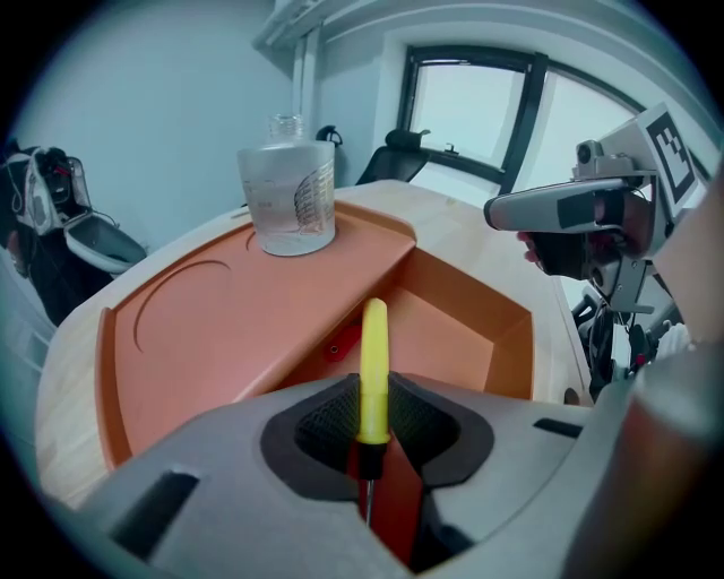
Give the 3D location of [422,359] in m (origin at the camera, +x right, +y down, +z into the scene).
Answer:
(0.048, 0.060, 0.138)

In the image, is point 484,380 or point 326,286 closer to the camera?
point 326,286

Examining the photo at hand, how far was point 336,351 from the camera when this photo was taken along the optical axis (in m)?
0.121

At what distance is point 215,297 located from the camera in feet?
0.276

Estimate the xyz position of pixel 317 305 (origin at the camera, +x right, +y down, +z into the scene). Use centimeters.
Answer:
(-2.6, 0.9, 9.0)

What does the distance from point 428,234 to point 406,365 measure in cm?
27.7

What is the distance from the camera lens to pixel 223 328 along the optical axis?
0.073 m

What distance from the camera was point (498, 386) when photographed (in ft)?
0.353

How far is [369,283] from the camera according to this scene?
10.7cm

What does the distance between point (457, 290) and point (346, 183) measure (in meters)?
1.571

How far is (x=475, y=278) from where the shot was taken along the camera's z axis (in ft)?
0.438

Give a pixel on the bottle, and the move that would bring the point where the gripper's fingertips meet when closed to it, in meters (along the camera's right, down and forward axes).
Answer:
(287,199), offset (-0.055, -0.108, -0.020)

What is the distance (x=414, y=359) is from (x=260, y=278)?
13.3cm

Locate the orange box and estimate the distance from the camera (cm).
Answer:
(502,338), 14.1 cm

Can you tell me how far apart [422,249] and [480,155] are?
1.343m

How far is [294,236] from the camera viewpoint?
4.28 inches

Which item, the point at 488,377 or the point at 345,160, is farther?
the point at 345,160

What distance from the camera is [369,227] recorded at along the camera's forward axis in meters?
0.156

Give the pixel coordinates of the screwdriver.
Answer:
(372, 351)

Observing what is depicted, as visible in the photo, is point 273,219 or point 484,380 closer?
point 273,219
